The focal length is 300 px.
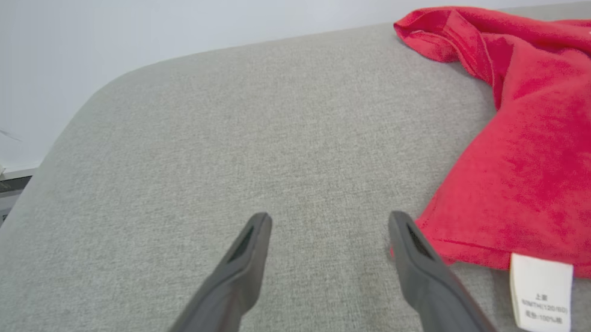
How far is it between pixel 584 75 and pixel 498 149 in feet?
0.253

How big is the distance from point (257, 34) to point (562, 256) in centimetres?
51.0

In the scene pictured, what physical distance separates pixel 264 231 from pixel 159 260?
0.319 feet

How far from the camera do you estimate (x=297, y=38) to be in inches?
12.68

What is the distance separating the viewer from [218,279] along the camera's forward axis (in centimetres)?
7.6

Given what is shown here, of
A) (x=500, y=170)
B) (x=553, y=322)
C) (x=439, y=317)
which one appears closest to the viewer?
(x=439, y=317)

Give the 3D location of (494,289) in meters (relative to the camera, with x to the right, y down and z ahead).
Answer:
(0.086, 0.054, 0.118)

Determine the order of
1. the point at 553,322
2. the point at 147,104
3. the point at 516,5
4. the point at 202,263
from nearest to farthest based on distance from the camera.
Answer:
1. the point at 553,322
2. the point at 202,263
3. the point at 147,104
4. the point at 516,5

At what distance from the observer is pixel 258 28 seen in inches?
19.91

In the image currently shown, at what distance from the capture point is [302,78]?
255 millimetres

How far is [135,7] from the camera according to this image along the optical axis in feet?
1.586

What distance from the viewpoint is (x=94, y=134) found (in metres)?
0.277

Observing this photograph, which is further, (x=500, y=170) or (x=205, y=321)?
(x=500, y=170)

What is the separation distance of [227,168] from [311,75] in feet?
0.373

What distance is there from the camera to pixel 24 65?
55.1cm

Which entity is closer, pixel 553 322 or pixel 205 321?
pixel 205 321

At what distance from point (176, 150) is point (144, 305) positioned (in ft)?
0.366

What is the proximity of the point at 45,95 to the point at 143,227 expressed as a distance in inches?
23.43

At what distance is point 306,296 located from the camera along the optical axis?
0.134 metres

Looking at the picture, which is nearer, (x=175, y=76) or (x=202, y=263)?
(x=202, y=263)

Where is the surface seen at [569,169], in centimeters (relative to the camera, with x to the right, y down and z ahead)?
(13.2, 0.1, 12.9)

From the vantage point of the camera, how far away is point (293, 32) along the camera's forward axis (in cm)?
50.8

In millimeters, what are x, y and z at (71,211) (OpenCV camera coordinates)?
(-155, 31, 214)
